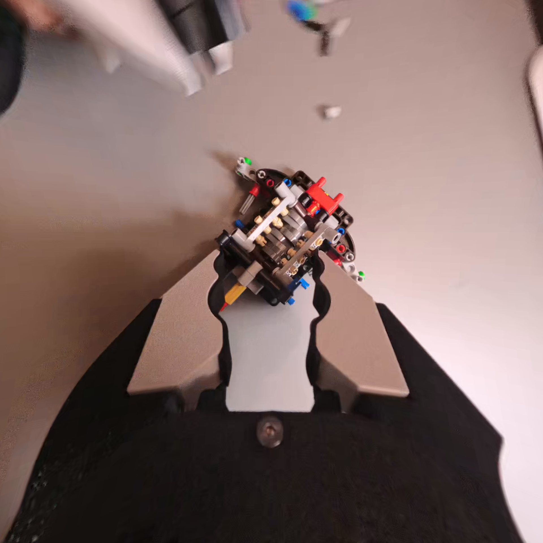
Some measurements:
Report the point-to-point distance between pixel (140, 142) and pixel (508, 338). (Unit: mm) Reply in plain English. -> Just about 330 millimetres.
Distance of pixel (223, 407) relative to pixel (395, 47), in mm? Reply in plain English. -> Estimated: 276 millimetres.
Quick one: depth of pixel (508, 338), in mm? Reply in plain English. -> 186 millimetres or so.
Compute the depth of pixel (497, 274) in camera coordinates. (Unit: mm) Reply in plain English. -> Its depth is about 187 millimetres.
